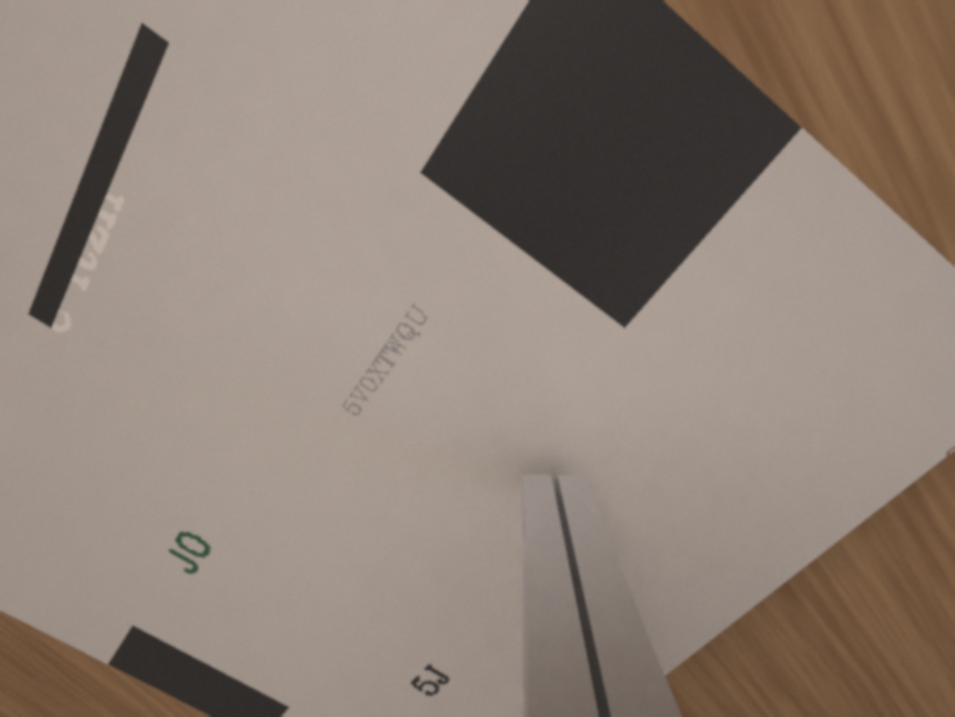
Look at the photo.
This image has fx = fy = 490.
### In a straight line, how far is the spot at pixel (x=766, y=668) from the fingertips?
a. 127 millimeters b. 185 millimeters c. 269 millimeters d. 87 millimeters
d. 87 millimeters

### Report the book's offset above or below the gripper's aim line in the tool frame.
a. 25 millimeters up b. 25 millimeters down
a. 25 millimeters up

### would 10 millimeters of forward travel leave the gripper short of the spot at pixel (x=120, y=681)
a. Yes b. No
a. Yes

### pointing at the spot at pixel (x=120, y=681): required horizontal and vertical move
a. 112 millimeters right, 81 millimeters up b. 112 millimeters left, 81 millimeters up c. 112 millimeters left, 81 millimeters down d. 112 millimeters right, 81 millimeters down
c. 112 millimeters left, 81 millimeters down

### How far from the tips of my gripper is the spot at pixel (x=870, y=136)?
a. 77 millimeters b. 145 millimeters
a. 77 millimeters

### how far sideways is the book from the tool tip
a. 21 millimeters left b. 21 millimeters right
a. 21 millimeters left

